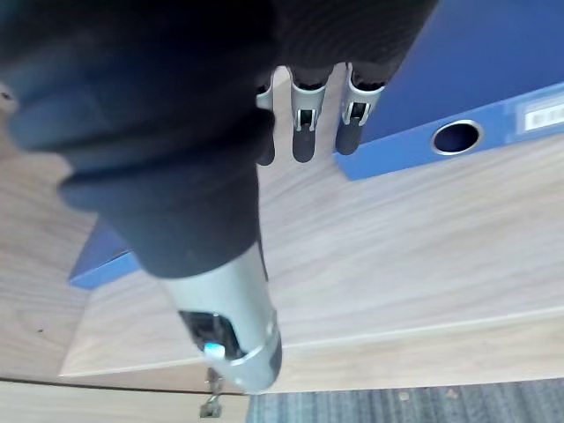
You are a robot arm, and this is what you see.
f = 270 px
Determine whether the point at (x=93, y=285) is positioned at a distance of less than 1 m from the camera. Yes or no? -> yes
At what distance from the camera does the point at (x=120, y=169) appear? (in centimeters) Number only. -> 4.4
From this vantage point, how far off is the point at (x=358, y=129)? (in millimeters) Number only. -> 156
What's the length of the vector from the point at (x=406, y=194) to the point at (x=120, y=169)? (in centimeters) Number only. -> 19.4
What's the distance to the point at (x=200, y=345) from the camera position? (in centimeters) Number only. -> 6.9
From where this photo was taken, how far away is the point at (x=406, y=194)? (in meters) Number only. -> 0.195
